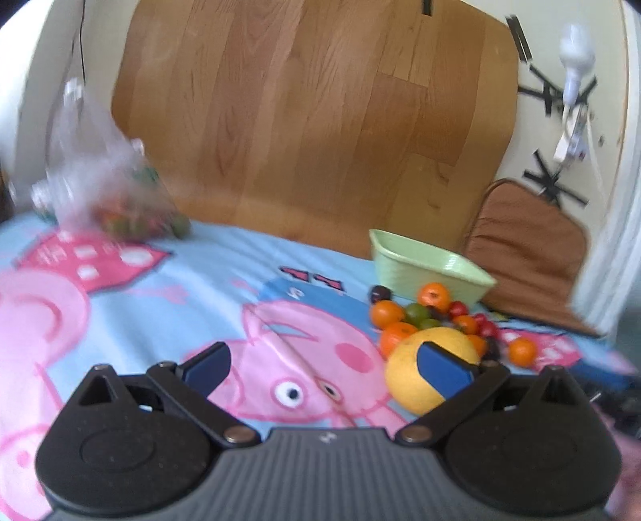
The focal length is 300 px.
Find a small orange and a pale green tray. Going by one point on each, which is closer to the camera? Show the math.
Small orange: pixel (397, 332), depth ≈ 23.6 cm
Pale green tray: pixel (406, 263), depth ≈ 34.3 cm
Compare the depths: 23.6 < 34.3
Closer: small orange
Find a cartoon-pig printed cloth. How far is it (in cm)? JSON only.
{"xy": [83, 301], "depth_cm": 18.8}
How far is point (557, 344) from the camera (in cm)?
34.9
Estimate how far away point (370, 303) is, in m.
0.331
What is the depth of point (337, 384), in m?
0.201
